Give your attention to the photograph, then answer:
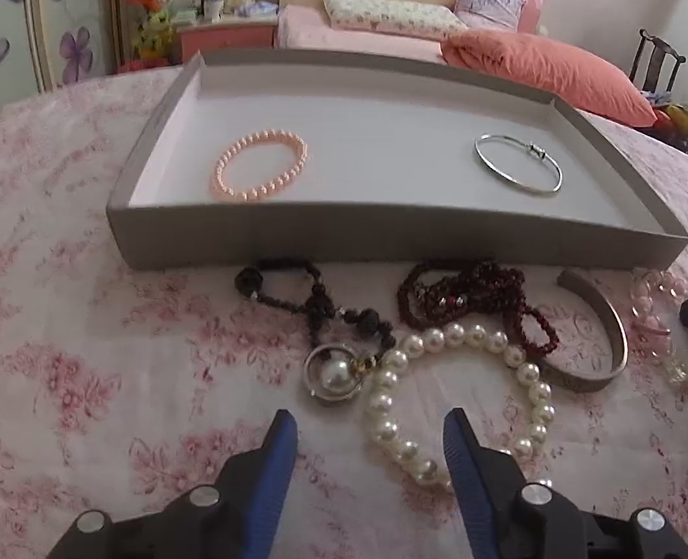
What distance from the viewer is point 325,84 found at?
0.297 m

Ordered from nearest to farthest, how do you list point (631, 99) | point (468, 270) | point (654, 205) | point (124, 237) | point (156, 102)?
point (124, 237)
point (468, 270)
point (654, 205)
point (156, 102)
point (631, 99)

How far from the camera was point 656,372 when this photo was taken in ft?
0.510

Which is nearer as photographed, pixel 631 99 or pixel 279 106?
pixel 279 106

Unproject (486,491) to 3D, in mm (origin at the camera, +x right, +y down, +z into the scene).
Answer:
(30, 45, 73)

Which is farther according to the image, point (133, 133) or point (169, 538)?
point (133, 133)

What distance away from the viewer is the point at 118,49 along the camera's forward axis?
1652 mm

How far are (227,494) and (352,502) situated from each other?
0.050m

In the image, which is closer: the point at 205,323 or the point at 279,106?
the point at 205,323

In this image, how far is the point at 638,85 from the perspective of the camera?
1846mm

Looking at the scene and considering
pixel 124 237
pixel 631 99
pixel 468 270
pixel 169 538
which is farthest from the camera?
pixel 631 99

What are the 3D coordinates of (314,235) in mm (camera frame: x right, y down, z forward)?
(-12, -18, 160)

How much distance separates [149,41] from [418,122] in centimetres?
197.8

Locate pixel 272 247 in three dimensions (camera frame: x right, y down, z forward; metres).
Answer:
(-0.030, -0.013, 0.162)

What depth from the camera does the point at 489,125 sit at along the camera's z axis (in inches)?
11.81

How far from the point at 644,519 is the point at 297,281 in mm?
147

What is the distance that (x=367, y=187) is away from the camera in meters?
0.214

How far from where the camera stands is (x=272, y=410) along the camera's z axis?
5.03 inches

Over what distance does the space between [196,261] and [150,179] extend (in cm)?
6.2

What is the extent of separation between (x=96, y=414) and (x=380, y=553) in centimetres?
10.7

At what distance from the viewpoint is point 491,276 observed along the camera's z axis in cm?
17.1

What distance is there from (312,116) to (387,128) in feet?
0.173

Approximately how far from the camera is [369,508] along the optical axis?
10.9cm
